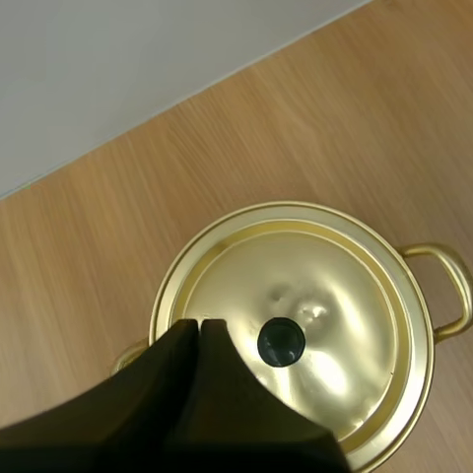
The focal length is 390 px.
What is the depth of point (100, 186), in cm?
34.9
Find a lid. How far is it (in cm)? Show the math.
Pixel: (321, 305)
Endpoints: (191, 242), (427, 389)
Size in pixels = sqrt((427 - 191)^2 + (389 - 242)^2) = 278 px
Real size: about 16.3 cm
Distance = focal length * real size / size in pixels = 390 * 16.3 / 278 = 22.9 cm
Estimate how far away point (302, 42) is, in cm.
33.5
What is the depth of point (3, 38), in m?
0.218
